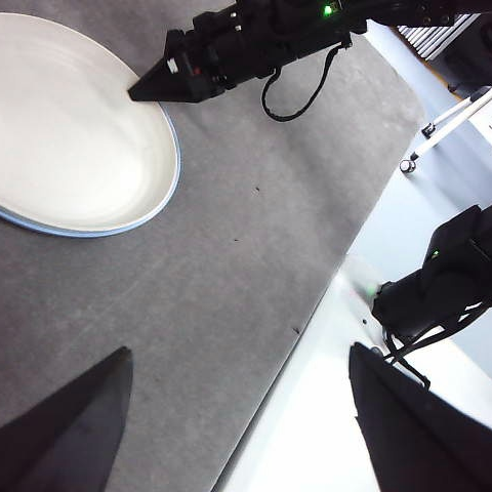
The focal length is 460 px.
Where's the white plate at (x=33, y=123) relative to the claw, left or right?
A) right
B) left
B
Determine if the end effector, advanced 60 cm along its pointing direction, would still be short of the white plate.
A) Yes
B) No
B
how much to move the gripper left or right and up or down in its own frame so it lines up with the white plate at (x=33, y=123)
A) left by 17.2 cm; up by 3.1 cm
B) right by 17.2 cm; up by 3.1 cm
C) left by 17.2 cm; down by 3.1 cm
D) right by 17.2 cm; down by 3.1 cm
A
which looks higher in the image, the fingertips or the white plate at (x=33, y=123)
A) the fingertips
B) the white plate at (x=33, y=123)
B
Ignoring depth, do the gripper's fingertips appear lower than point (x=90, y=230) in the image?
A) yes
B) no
A
